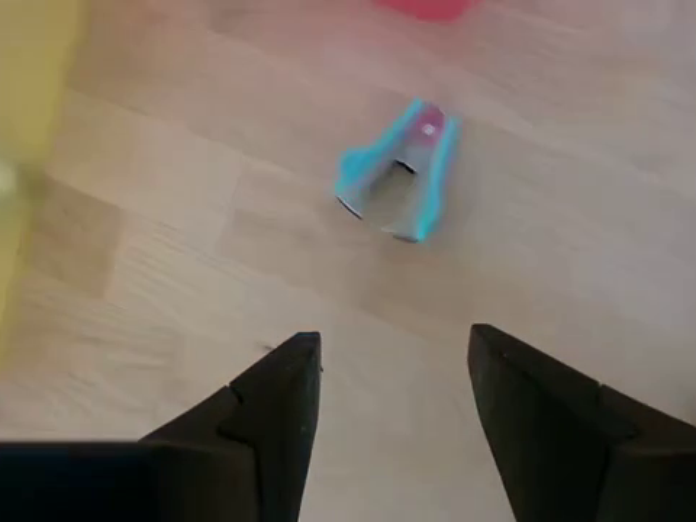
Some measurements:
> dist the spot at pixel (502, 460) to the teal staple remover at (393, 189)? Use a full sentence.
Going straight from the spot at pixel (502, 460) to the teal staple remover at (393, 189) covers 12.3 centimeters.
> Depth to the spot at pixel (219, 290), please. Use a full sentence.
The distance between the camera and the spot at pixel (219, 290) comes out to 22.5 centimeters.
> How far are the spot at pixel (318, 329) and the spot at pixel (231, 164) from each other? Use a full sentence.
The actual distance between the spot at pixel (318, 329) and the spot at pixel (231, 164) is close to 8.6 centimeters.
